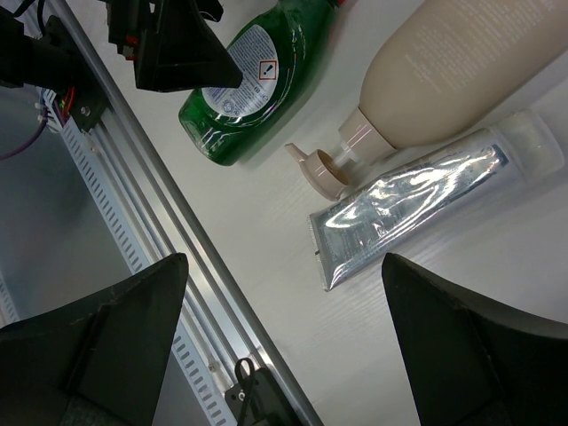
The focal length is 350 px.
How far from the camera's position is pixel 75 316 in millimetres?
83

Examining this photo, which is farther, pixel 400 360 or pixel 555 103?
pixel 400 360

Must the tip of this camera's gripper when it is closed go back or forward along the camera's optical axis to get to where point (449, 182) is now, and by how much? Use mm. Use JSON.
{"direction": "forward", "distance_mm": 89}

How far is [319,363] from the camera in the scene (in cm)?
34.0

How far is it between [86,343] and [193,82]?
23.8 centimetres

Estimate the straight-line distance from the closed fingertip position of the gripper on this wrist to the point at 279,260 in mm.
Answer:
212

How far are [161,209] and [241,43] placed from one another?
227 millimetres

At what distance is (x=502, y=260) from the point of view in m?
0.261

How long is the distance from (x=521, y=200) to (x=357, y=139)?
0.422 feet

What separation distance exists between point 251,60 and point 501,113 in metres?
0.209

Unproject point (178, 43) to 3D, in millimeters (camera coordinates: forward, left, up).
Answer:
(241, 76, 122)

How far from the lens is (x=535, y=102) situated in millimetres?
247

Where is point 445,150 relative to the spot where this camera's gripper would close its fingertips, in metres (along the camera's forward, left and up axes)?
(0.087, -0.110, 0.065)

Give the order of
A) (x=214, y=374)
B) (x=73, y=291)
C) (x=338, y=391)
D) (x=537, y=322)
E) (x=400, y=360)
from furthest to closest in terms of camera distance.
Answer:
(x=73, y=291), (x=214, y=374), (x=338, y=391), (x=400, y=360), (x=537, y=322)

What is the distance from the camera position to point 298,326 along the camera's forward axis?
13.80 inches

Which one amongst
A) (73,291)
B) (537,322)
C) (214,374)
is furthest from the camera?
(73,291)

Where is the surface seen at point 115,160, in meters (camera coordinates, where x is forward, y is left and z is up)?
(0.483, 0.240, 0.079)

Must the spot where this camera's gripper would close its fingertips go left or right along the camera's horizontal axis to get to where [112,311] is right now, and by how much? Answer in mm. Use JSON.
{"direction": "left", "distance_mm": 43}

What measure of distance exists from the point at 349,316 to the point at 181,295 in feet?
0.702

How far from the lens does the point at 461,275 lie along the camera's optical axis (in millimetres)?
275

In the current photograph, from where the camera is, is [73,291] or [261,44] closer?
[261,44]

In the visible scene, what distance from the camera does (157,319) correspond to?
11.8cm

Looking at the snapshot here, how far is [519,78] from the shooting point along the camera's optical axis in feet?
0.676

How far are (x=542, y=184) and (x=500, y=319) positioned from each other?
0.727ft

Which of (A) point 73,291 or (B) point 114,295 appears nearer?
(B) point 114,295

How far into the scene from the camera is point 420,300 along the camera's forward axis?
108 millimetres

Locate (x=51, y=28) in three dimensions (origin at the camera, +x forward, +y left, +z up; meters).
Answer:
(0.538, 0.370, 0.294)
